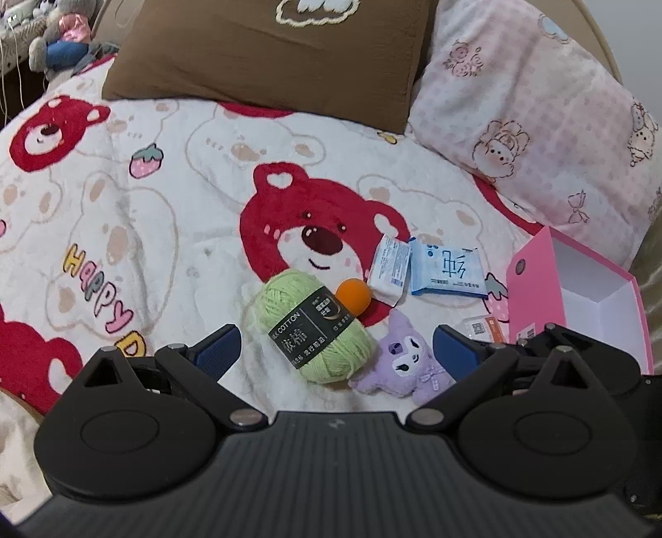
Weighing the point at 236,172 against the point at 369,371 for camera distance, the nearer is the point at 369,371.
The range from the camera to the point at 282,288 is 26.9 cm.
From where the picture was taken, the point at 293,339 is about 25.8 cm away.
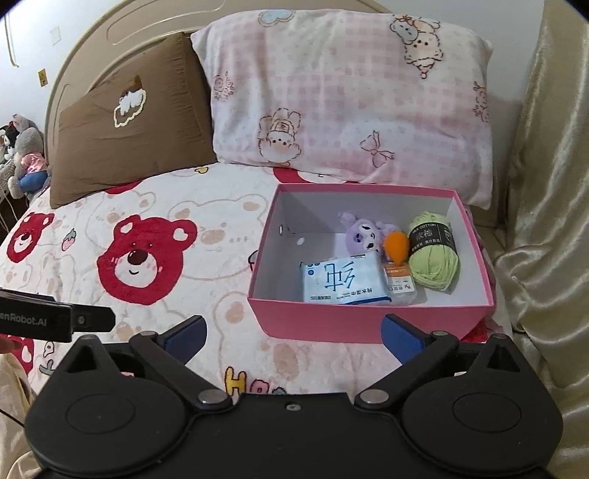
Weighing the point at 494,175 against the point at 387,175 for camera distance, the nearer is the point at 387,175.
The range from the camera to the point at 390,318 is 12.0 cm.
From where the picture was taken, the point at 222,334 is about 37.9 cm away.
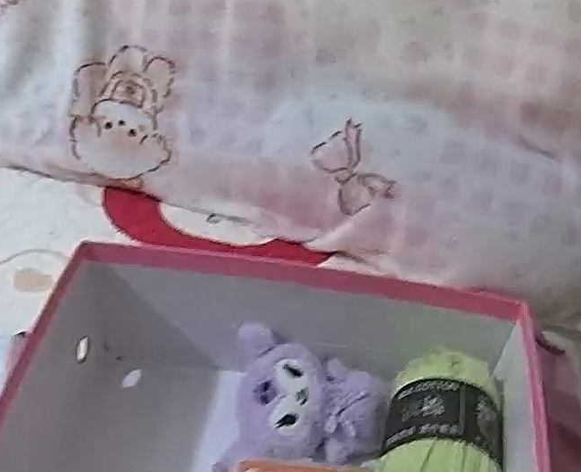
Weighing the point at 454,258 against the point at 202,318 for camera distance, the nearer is the point at 202,318.
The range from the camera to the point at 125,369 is 46.1 cm.
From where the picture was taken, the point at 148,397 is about 44.4 cm away.
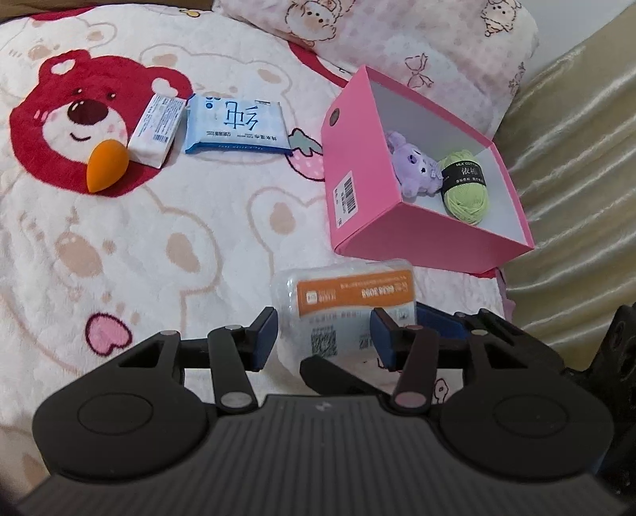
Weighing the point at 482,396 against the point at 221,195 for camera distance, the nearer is the point at 482,396.
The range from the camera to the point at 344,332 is 14.5 cm.
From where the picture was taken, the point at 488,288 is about 42.6 cm away.
